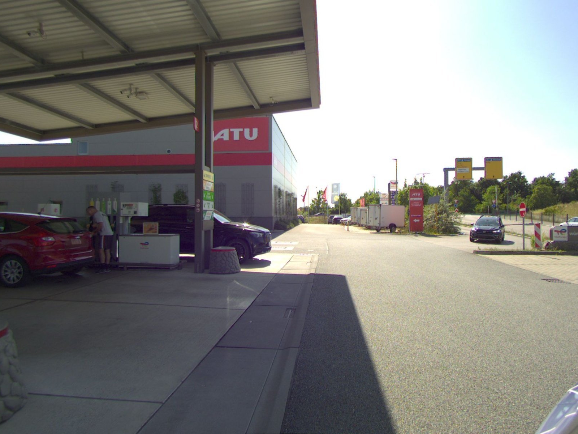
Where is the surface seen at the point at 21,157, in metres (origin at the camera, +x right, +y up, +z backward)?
(-23.41, 5.01, -31.54)

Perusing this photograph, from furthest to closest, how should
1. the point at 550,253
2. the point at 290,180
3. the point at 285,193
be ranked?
the point at 290,180, the point at 285,193, the point at 550,253

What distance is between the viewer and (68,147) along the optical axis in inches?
1220

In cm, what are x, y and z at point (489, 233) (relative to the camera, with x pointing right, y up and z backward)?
(1248, -98, -2220)

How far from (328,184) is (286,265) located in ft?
213

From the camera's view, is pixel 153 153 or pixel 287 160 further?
pixel 287 160

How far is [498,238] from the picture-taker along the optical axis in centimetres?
2204

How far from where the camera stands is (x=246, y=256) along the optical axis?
36.3 ft

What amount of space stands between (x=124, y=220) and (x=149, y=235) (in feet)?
2.99

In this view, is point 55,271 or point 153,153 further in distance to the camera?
point 153,153

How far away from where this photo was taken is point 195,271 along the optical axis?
921 centimetres

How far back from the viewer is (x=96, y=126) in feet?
51.5

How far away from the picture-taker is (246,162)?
96.5 feet

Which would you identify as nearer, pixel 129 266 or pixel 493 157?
pixel 129 266

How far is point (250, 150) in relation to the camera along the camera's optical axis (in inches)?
1157

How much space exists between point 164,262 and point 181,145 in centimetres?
2223

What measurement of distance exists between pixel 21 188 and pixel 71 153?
5487 mm

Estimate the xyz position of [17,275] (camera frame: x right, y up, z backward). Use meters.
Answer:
(-5.34, -1.11, -7.14)

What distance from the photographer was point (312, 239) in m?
21.7

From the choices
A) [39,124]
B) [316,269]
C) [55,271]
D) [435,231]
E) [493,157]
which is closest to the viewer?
[55,271]

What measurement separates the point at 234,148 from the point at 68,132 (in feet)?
48.8

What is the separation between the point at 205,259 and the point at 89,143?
1047 inches

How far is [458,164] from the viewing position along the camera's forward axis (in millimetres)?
50509
